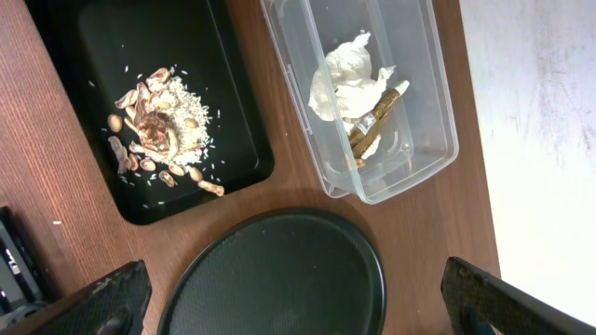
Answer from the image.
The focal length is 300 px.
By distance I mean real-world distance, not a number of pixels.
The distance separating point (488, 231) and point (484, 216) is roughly 3.8 cm.
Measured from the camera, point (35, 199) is 32.5 cm away.
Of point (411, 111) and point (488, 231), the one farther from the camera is point (488, 231).
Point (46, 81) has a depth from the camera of 31.8 cm.
